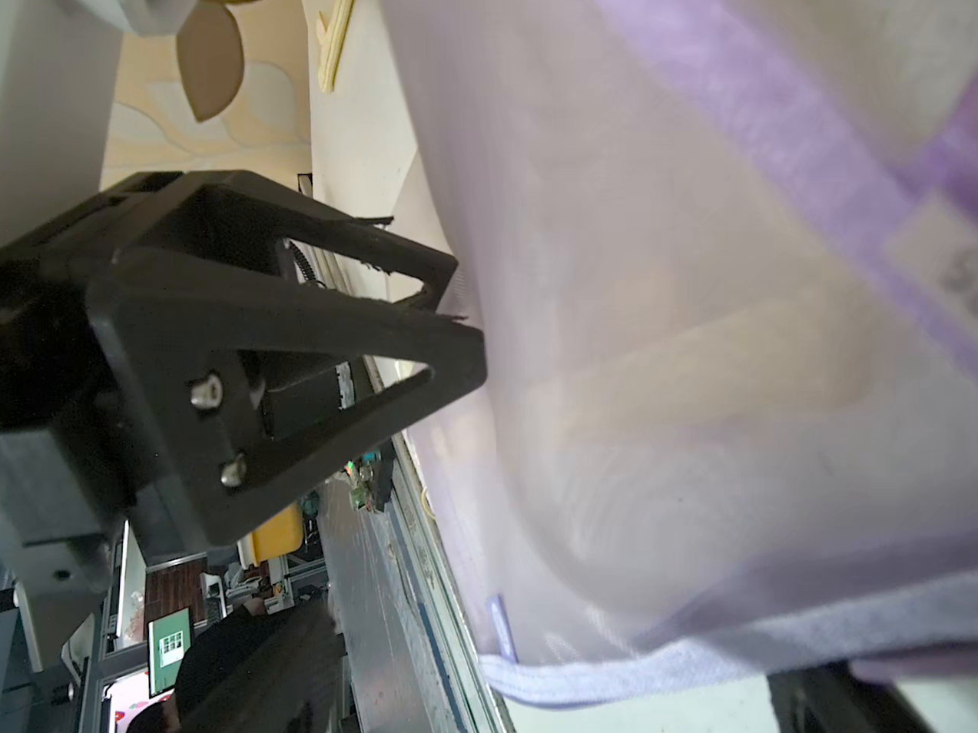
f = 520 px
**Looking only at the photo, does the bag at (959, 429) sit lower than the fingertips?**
No.

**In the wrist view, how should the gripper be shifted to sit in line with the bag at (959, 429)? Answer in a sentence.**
Move 56 mm to the right and 47 mm up to align with the bag.

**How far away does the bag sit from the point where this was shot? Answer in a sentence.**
It's about 69 mm away.

